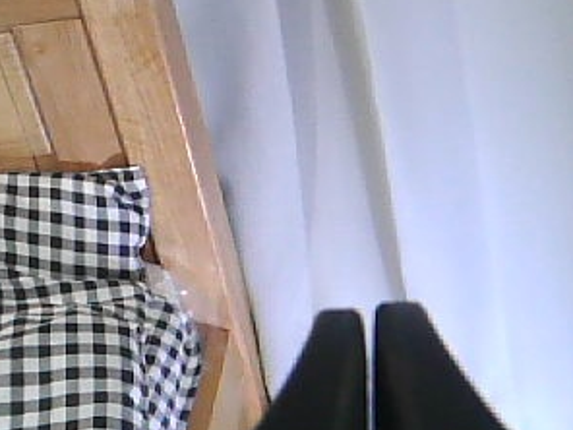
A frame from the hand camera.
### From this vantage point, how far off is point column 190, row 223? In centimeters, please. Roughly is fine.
Approx. 93 cm

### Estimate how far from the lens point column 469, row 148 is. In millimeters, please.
Approx. 958 mm

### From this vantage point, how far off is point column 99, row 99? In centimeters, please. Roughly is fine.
Approx. 87 cm

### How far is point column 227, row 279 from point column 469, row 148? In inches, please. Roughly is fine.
Approx. 11 in

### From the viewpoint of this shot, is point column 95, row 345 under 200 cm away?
Yes

